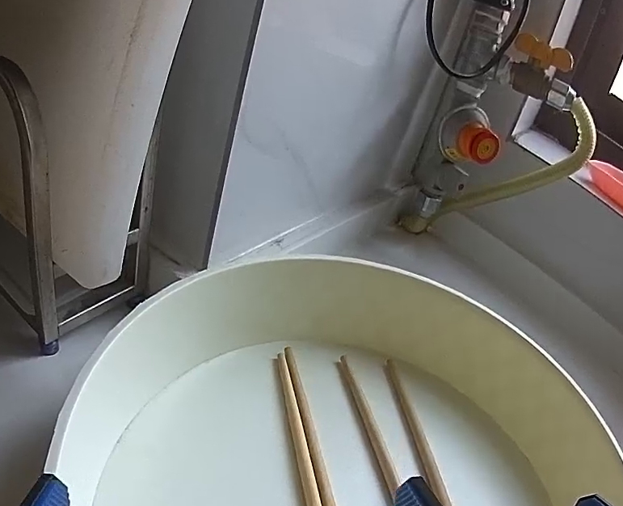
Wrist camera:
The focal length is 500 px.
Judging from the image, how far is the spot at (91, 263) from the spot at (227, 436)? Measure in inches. Straight line: 4.3 in.
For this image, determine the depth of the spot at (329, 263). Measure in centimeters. Around 28.1 cm.
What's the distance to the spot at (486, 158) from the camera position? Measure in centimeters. Estimated at 42.2 cm.
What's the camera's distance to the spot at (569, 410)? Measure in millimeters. Somewhere near 262 mm.
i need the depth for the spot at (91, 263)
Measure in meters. It's roughly 0.219 m from the lens.
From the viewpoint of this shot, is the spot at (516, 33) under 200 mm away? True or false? false
